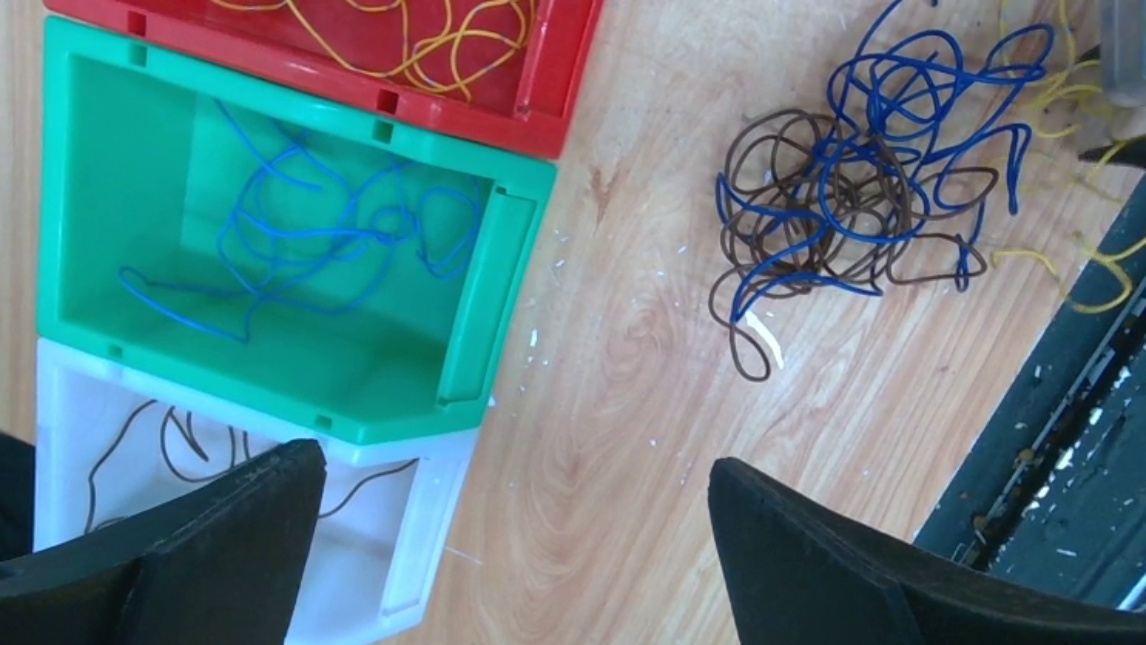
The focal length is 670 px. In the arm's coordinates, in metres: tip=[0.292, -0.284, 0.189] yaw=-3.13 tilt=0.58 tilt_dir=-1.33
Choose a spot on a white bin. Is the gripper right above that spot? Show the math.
White bin: pixel (366, 582)
Going straight down, the gripper lands at: (575, 305)
Error right in the picture ≈ -0.102 m
Error up in the picture ≈ -0.149 m
Picture right, in the arm's axes = (cos(yaw), sin(yaw)) = (cos(-3.13), sin(-3.13)) = (-1.000, -0.012)
Picture up, in the arm's axes = (-sin(yaw), cos(yaw)) = (0.012, -1.000)
Move = error right · picture right + error up · picture up = -0.102 · (-1.000, -0.012) + (-0.149) · (0.012, -1.000) = (0.100, 0.150) m
Goal = tip + move = (0.292, -0.284) + (0.100, 0.150) = (0.392, -0.134) m
Length of the move = √(0.100² + 0.150²) = 0.180 m
Lined up (within 0.02 m)? 0.180 ≥ 0.02, so no
